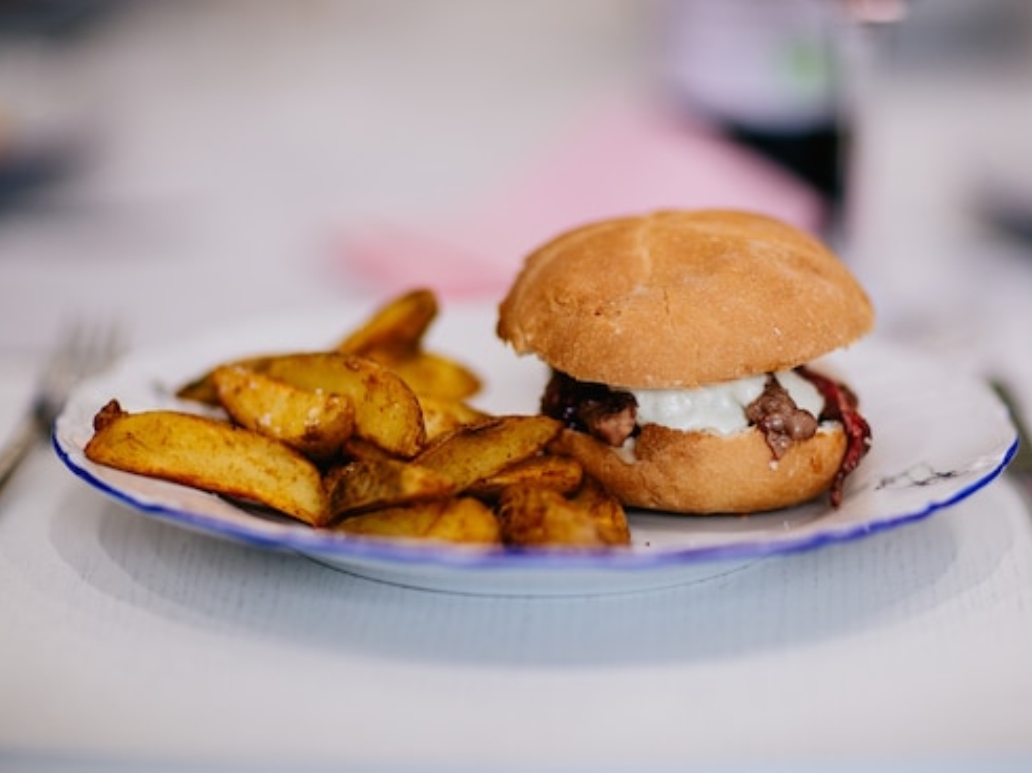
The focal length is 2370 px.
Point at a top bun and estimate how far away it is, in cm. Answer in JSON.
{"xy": [682, 299], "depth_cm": 62.1}
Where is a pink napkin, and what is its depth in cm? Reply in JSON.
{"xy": [574, 198], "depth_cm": 100.3}
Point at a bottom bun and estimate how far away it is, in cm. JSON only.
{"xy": [709, 469], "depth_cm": 62.7}
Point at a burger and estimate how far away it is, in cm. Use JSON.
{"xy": [694, 358], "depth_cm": 61.4}
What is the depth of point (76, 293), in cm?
94.1
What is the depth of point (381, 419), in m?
0.616
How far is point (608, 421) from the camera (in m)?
0.630
